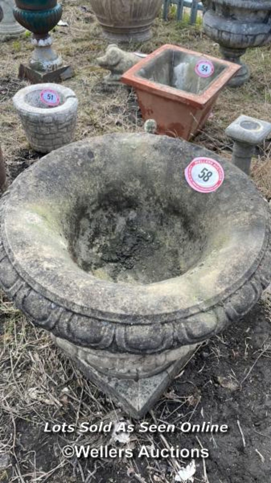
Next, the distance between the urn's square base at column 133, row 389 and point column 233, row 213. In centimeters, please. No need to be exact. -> Close to 55 cm.
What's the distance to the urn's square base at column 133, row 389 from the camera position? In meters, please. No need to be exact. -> The urn's square base at column 133, row 389 sits about 1.73 m away.
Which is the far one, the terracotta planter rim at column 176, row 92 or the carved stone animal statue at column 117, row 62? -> The carved stone animal statue is further away.
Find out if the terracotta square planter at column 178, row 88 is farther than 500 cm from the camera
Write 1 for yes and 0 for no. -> 0
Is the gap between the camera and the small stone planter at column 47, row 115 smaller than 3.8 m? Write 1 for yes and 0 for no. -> 1
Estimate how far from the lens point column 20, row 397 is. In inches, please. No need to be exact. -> Depth: 71 in.
